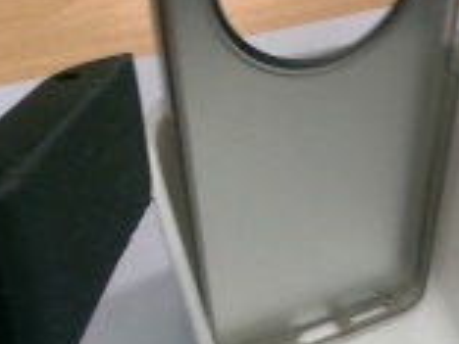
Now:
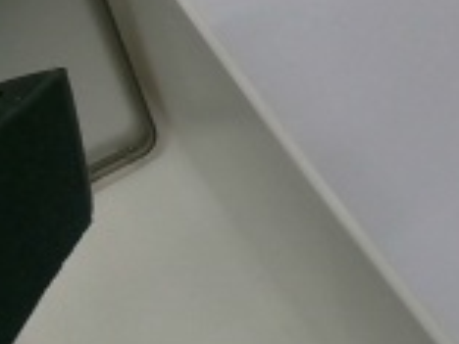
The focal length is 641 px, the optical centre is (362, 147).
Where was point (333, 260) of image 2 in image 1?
out of view
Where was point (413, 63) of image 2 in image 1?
out of view
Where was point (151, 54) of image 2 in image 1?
[454, 213]
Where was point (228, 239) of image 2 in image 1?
out of view
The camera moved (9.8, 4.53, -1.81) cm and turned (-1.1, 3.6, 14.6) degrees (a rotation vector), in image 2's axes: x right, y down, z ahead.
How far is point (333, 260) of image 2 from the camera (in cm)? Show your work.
Same point in image 1: out of view, so can't triangulate
Depth ≈ 16.6 cm
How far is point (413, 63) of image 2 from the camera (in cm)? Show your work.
Same point in image 1: out of view, so can't triangulate
Depth ≈ 30.0 cm
